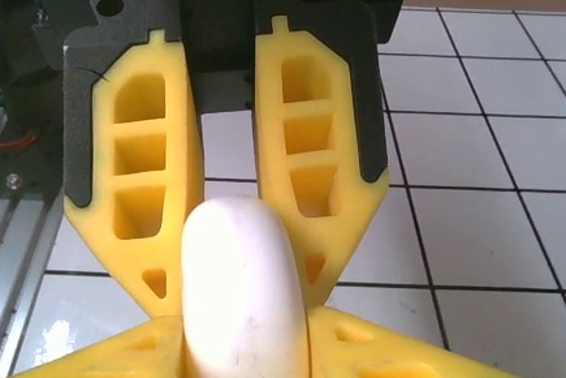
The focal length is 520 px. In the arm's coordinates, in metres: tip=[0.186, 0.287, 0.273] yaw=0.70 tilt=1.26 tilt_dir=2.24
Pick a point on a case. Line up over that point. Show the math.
Case: pixel (245, 327)
Spot straight below the gripper: (245, 340)
Error right in the picture ~ -0.001 m
Error up in the picture ~ -0.006 m (measured parallel to the ground, though from here the point appears above the landing spot)
Picture right, in the arm's axes = (cos(yaw), sin(yaw)) = (cos(0.70), sin(0.70)) = (0.765, 0.644)
Picture up, in the arm's axes = (-sin(yaw), cos(yaw)) = (-0.644, 0.765)
Move = error right * picture right + error up * picture up = -0.001 * (0.765, 0.644) + (-0.006) * (-0.644, 0.765) = (0.003, -0.005) m
Target = tip + move = (0.186, 0.287) + (0.003, -0.005) = (0.189, 0.282) m
Distance to move = sqrt(0.003**2 + (-0.005)**2) = 0.006 m
Lined up already (within 0.02 m)? 0.006 < 0.02, so yes
